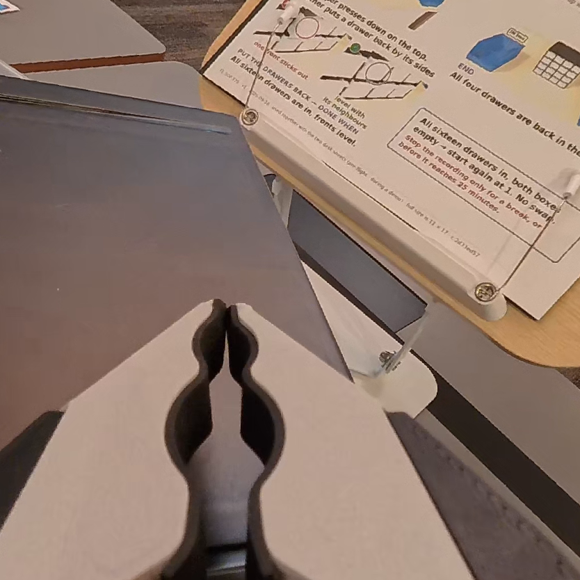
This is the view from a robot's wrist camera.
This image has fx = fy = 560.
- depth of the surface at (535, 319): 342mm
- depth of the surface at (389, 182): 378mm
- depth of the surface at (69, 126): 243mm
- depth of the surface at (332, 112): 399mm
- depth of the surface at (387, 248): 367mm
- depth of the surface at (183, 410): 95mm
